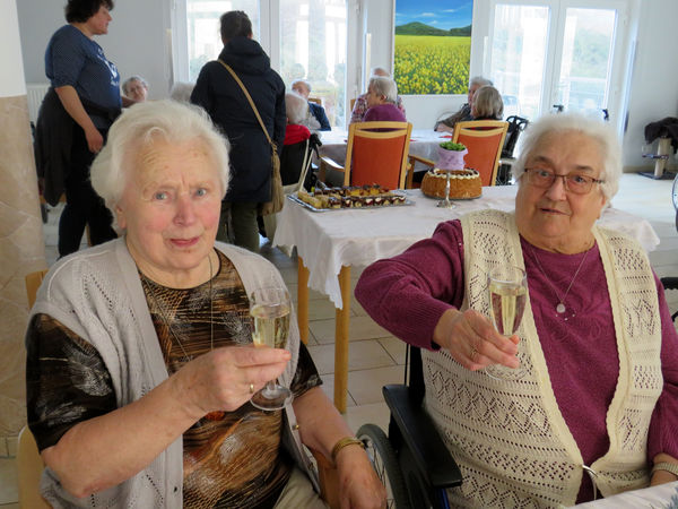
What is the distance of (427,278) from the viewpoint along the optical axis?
1.38 metres

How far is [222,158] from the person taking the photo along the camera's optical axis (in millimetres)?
1291

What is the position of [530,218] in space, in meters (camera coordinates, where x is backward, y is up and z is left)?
(-1.47, 0.09, -0.46)

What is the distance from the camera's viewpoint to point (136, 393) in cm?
113

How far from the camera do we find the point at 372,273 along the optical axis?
1373mm

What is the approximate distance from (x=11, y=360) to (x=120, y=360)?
1316mm

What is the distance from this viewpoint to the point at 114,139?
119 centimetres

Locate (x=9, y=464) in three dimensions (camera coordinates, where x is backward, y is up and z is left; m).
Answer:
(-2.20, -0.76, 1.19)

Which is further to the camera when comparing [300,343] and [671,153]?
[671,153]

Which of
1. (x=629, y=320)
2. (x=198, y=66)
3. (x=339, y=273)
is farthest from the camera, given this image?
(x=198, y=66)

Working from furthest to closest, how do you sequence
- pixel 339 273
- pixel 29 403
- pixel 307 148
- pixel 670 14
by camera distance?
pixel 670 14
pixel 307 148
pixel 339 273
pixel 29 403

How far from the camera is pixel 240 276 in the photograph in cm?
133

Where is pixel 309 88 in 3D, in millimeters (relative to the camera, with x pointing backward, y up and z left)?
(-6410, 1748, 316)

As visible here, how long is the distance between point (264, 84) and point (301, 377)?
7.33ft

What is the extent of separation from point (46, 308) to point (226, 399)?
0.40m

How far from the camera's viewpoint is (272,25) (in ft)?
23.4

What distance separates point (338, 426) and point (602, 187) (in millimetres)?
837

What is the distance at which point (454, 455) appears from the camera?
55.3 inches

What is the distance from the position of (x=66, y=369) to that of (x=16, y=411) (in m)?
1.43

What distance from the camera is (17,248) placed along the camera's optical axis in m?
2.13

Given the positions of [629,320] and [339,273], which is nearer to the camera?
[629,320]

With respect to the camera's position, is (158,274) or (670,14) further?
(670,14)

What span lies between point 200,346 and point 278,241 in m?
1.85
